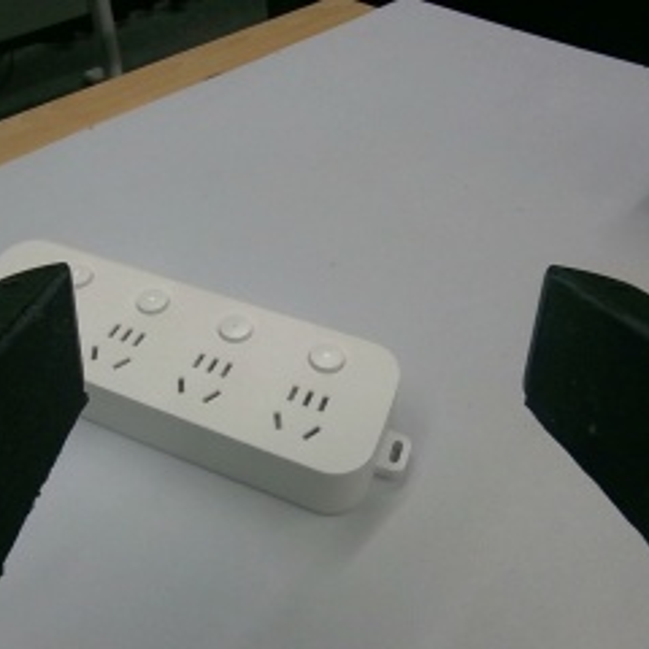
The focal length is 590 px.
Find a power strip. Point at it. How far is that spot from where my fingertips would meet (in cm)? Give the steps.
Where the fingertips would meet: at (314, 335), depth ≈ 11.2 cm
Power strip: at (236, 385), depth ≈ 23.8 cm
Forward = object depth − fingertip depth = 23.8 − 11.2 = 12.6 cm
Right of the fingertips ≈ -2.0 cm
Down from the fingertips ≈ 2.2 cm
Distance = √(forward² + right² + down²) = √(12.6² + (-2.0)² + 2.2²) = 12.9 cm
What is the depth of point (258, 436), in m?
0.221
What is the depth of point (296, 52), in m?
0.540
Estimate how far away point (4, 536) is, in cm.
7.7
